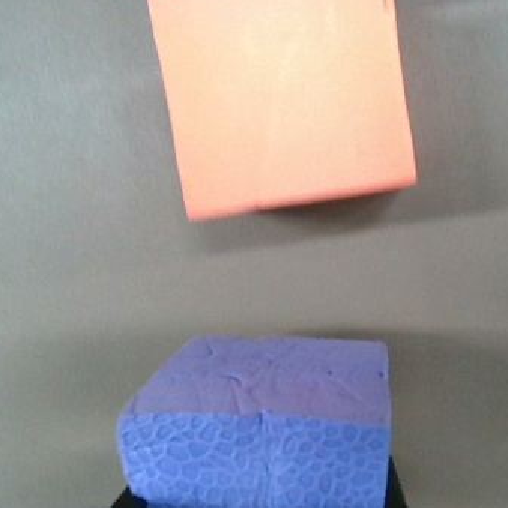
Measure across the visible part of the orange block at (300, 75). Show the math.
Physical span ≈ 5.9 cm
Edge pixels: (168, 98), (399, 58)
Span in the image = √((399 - 168)² + (98 - 58)²) = 234 px
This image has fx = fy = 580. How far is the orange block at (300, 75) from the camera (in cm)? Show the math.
Distance from the camera = focal length · physical span / span in the image = 580 · 5.9 / 234 = 14.6 cm
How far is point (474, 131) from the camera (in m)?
0.196
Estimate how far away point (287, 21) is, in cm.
14.3
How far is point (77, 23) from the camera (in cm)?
20.7
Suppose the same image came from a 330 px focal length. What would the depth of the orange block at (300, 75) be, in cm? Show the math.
Distance from the camera = focal length · physical span / span in the image = 330 · 5.9 / 234 = 8.3 cm
